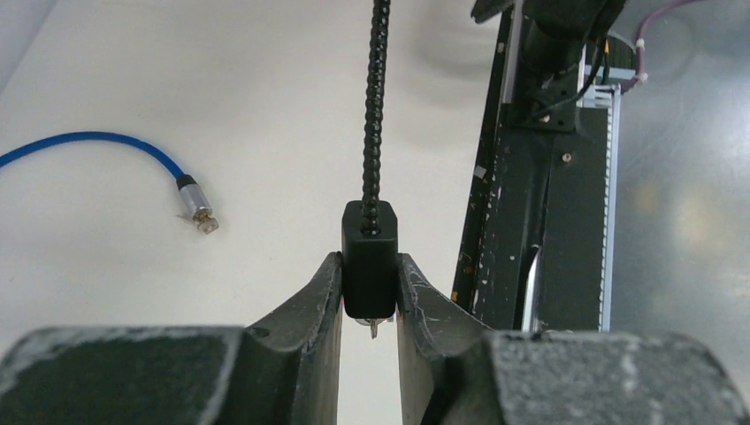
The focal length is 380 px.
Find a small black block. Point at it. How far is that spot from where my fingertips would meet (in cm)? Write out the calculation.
Where the fingertips would meet: pixel (371, 258), depth ≈ 14.9 cm
Small black block: pixel (368, 250), depth ≈ 11.7 cm
Ahead = object depth - fingertip depth = 11.7 - 14.9 = -3.2 cm
Right of the fingertips ≈ 0.0 cm
Down from the fingertips ≈ -0.6 cm
Distance = sqrt(ahead^2 + right^2 + down^2) = sqrt((-3.2)^2 + 0.0^2 + (-0.6)^2) = 3.3 cm
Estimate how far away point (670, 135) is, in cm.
41.3
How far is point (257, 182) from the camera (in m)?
0.46
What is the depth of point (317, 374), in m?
0.07
